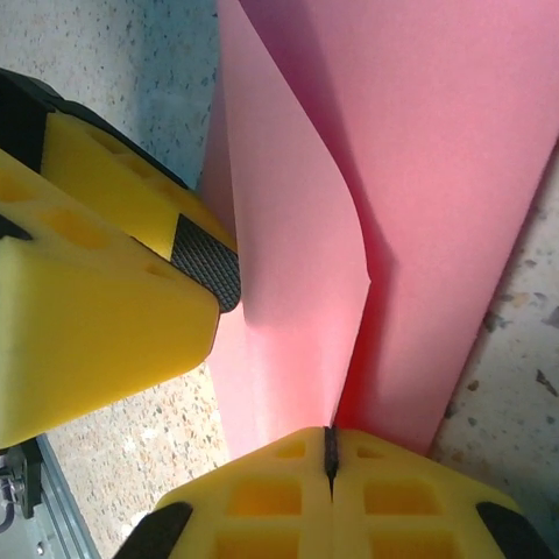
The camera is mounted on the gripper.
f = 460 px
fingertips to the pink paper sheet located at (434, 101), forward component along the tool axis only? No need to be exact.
Roughly 12 millimetres
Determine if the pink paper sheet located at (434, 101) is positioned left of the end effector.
Nope
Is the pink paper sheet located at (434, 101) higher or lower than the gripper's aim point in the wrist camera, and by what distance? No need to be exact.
Up: 66 millimetres
